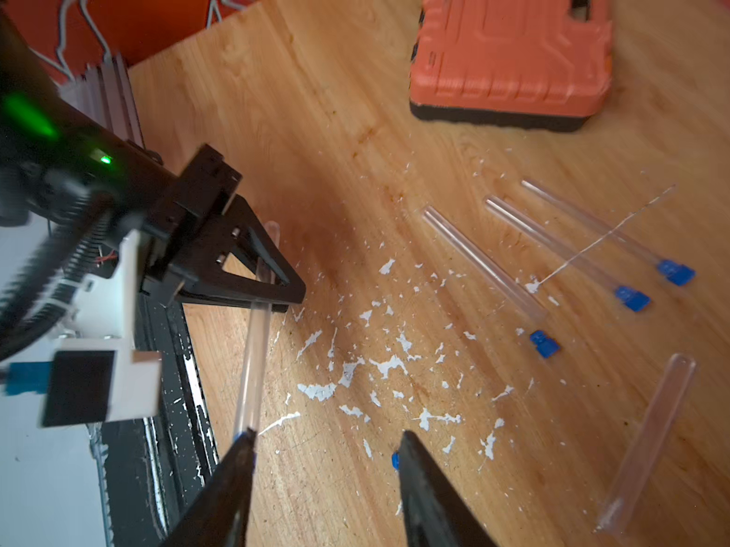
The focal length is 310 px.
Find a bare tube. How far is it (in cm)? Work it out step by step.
Position in the image: (641, 456)
Edge pixels: (607, 531), (687, 356)
Size in the image = √((687 − 607)² + (531 − 356)²) = 192 px
Physical size ≈ 15.2 cm
Distance = focal length × physical size / size in the image = 310 × 15.2 / 192 = 24.5 cm
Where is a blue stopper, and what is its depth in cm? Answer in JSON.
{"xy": [679, 273], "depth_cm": 28.2}
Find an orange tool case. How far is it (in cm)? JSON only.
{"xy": [508, 61], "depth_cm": 32.8}
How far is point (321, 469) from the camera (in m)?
0.287
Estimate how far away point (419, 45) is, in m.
0.359
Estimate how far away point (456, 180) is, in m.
0.356
